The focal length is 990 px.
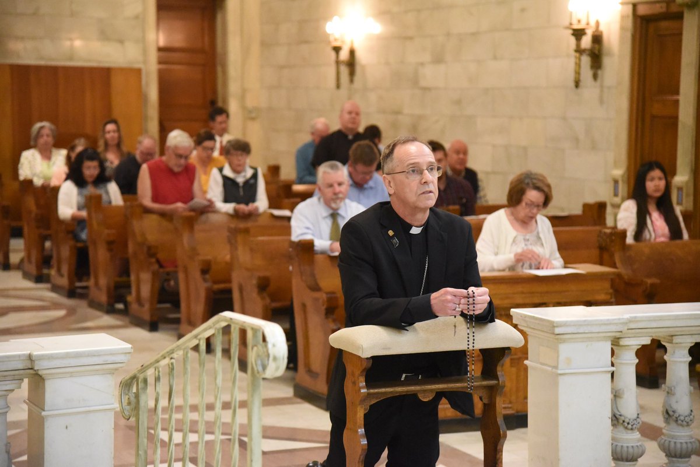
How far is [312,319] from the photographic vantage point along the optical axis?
234 inches

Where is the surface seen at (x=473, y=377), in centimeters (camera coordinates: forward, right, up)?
(303, 38, -44)

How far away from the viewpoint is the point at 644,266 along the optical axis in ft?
21.9

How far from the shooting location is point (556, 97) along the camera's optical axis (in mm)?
9734

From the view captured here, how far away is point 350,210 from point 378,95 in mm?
6422

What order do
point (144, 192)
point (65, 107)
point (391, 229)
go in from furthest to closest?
point (65, 107) > point (144, 192) > point (391, 229)

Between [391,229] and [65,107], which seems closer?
[391,229]

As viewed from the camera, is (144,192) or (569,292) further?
(144,192)

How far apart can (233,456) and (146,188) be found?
582 centimetres

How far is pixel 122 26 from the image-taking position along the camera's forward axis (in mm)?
14156

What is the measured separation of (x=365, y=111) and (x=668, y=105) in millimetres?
4736

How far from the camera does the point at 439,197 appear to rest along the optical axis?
793 centimetres

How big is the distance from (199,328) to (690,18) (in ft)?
20.8

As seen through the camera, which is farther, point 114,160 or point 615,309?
point 114,160

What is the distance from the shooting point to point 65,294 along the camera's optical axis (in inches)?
368

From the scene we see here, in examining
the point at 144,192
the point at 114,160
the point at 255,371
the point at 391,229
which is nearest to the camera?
the point at 255,371

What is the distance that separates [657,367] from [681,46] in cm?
317

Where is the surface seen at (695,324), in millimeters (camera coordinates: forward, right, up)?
(3521, 1224, -322)

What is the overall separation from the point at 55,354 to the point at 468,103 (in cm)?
830

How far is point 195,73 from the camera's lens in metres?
15.1

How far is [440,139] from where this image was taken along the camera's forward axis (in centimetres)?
1130

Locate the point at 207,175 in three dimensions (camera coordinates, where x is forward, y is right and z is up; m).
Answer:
(9.43, -1.35, 0.55)

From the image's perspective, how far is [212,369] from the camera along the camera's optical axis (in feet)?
22.4
